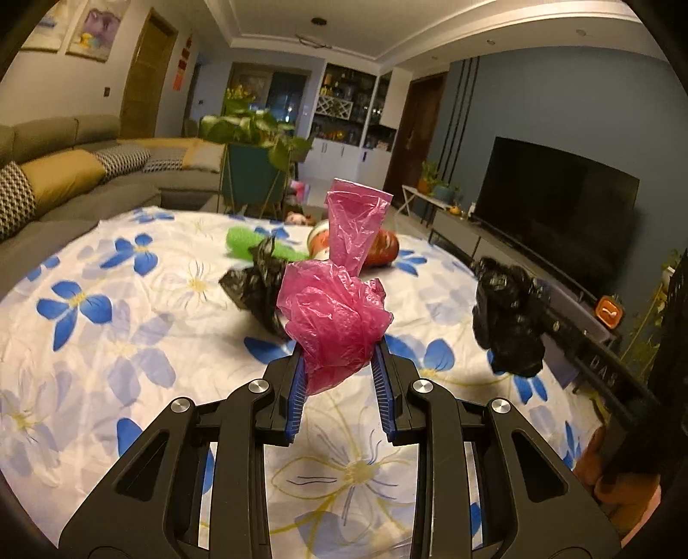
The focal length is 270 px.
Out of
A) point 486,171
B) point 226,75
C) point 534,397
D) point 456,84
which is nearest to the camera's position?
point 534,397

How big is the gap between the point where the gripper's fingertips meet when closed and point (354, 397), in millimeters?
94

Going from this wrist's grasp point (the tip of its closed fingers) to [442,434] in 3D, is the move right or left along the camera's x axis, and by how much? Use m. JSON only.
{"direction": "right", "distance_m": 0.026}

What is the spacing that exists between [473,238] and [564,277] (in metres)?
0.824

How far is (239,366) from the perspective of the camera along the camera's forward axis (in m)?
0.193

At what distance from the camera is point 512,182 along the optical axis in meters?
1.733

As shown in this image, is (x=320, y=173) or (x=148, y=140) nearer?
(x=148, y=140)

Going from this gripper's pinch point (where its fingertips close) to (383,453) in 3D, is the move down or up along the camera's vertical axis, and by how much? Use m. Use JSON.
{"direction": "down", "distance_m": 0.093}

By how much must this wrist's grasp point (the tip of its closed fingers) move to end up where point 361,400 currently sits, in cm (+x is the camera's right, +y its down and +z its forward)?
(1.7, 6.7, 6.5)

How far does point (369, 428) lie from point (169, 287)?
0.233 meters

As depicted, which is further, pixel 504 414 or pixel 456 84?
pixel 456 84

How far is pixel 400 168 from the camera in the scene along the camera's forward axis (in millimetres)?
4022

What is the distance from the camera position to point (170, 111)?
8.467 feet

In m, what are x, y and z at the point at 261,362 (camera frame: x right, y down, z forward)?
(-0.066, 0.073, 0.204)

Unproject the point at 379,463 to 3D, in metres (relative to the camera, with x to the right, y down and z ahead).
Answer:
(0.026, 0.131, 0.146)

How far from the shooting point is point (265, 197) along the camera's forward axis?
62.2cm

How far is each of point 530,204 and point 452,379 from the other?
201.4 centimetres

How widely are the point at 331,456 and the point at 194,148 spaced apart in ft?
7.377

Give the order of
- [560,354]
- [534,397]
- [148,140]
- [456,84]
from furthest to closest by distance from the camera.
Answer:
[456,84] > [148,140] > [560,354] > [534,397]

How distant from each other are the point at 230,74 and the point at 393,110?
3131 mm

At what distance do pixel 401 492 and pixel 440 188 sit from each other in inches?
109.77

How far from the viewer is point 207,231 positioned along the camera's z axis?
0.386m

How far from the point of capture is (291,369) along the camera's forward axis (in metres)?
0.087

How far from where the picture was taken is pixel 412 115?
3.667 metres

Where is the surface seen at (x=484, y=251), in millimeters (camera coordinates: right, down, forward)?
(1095, -179, 1790)

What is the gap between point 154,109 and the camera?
2.131 metres

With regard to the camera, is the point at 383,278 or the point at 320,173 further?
the point at 320,173
